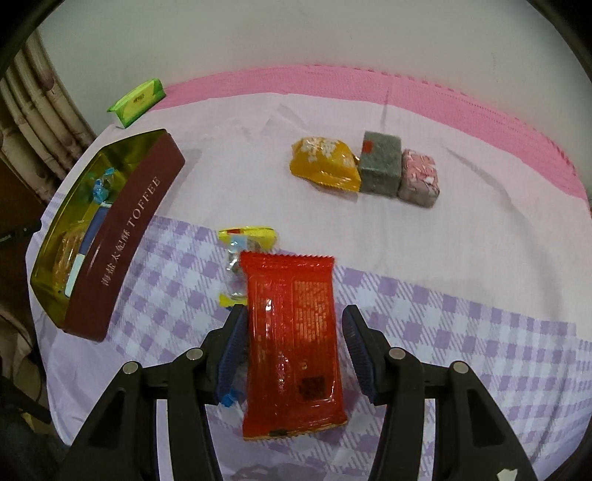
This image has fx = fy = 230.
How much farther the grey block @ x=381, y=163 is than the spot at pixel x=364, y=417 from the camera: 55 mm.
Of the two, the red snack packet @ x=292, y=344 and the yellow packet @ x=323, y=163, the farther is the yellow packet.
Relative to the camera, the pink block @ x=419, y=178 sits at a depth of 158 mm.
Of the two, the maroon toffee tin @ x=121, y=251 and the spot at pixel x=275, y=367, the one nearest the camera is the spot at pixel x=275, y=367.
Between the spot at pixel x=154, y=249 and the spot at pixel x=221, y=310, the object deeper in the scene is the spot at pixel x=154, y=249.
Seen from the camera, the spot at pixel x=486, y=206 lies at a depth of 161 mm.
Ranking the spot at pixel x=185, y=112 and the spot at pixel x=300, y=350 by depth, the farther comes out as the spot at pixel x=185, y=112.
